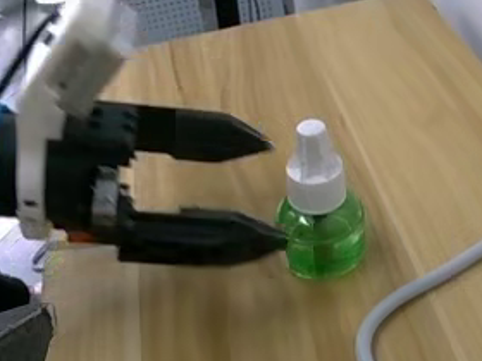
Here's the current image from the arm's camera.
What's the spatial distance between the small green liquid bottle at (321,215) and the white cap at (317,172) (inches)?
approx 0.8 inches

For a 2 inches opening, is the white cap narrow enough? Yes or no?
yes

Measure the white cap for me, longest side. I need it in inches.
Around 1.7 inches, longest side.

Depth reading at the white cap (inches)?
12.0 inches.

